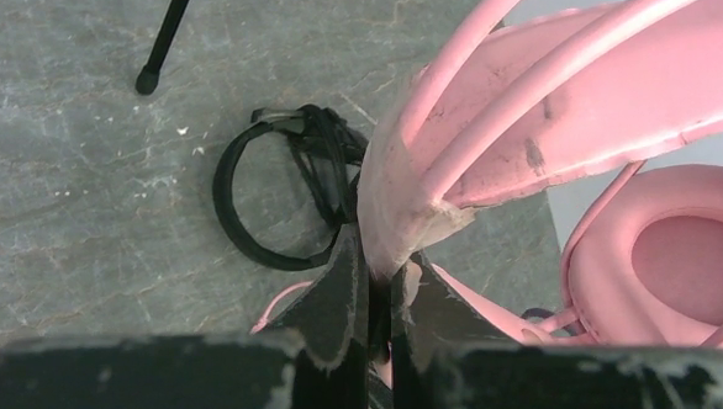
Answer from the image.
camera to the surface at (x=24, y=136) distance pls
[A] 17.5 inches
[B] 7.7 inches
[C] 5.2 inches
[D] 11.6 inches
[A]
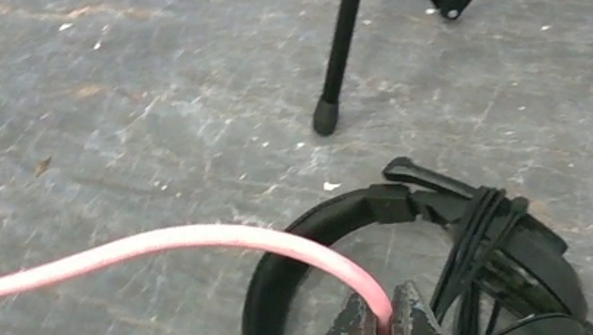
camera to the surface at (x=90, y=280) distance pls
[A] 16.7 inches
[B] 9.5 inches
[A]
